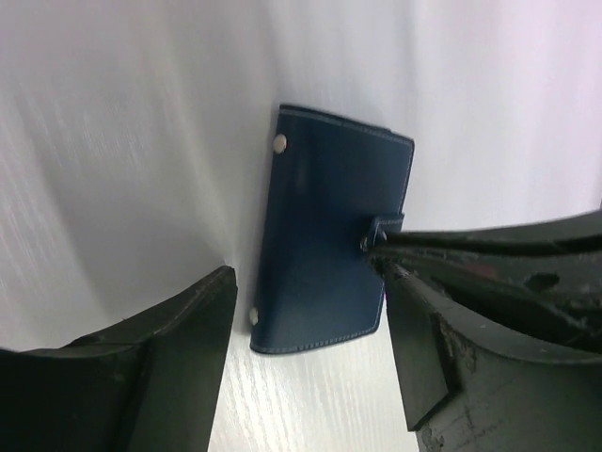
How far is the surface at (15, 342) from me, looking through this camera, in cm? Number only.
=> 10.9
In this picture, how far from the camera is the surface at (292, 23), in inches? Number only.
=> 5.6
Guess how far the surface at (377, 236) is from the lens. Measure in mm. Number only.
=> 173
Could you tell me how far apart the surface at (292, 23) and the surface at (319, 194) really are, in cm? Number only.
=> 6.8
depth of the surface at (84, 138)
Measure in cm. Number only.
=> 10.8
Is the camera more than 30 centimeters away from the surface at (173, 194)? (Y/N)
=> N.
